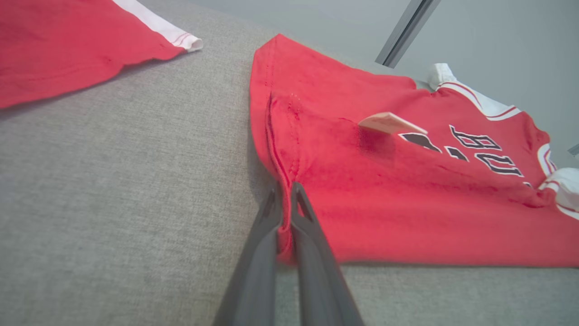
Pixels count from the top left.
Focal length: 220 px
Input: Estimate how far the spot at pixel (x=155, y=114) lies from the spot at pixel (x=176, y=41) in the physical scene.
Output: 8.6 centimeters
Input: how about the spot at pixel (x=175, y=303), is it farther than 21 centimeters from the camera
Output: no
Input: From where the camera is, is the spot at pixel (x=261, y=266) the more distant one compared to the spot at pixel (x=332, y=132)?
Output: no
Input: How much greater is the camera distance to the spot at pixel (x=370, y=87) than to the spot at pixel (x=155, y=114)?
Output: 9.1 centimeters
